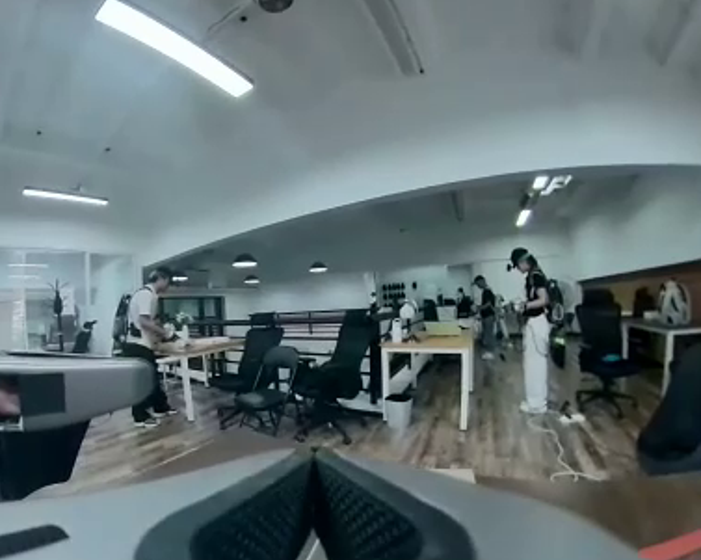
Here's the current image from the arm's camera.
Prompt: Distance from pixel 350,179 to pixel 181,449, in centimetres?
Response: 286.8 centimetres.

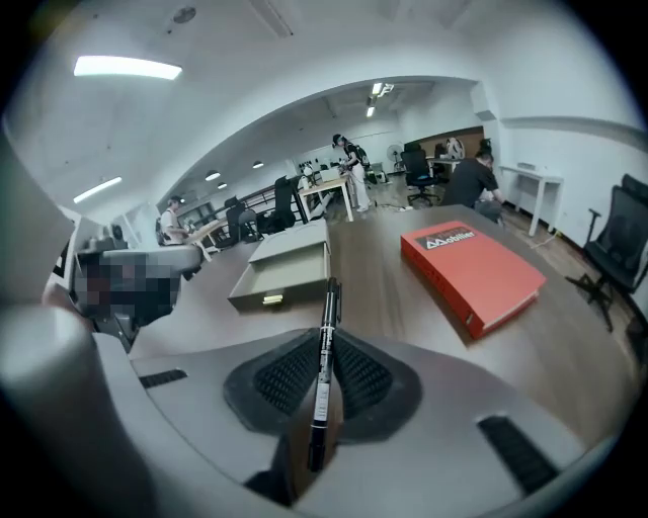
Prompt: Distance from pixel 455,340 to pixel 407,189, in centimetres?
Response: 414.2 centimetres.

